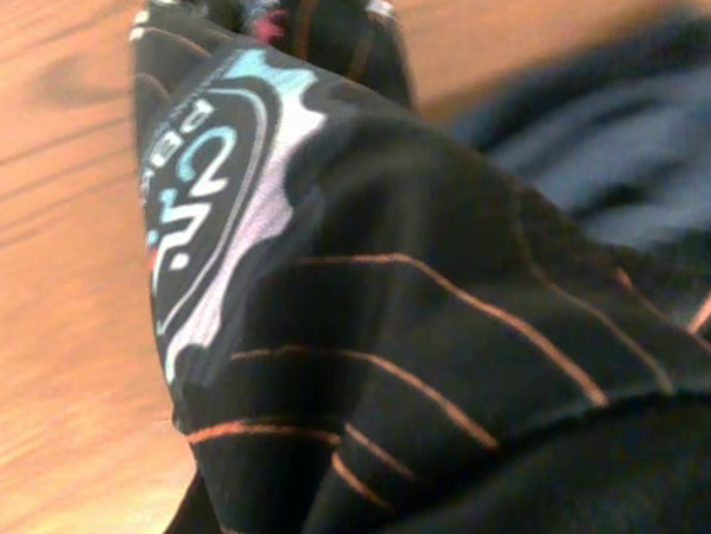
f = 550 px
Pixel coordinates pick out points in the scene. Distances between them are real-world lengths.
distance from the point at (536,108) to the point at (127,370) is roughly 10.2 inches
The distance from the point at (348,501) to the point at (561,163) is 9.1 inches.
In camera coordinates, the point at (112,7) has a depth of 12.9 inches.
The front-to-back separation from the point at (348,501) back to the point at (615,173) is 7.4 inches.
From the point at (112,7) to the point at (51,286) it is 7.2 inches.
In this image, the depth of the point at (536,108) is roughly 11.7 inches.
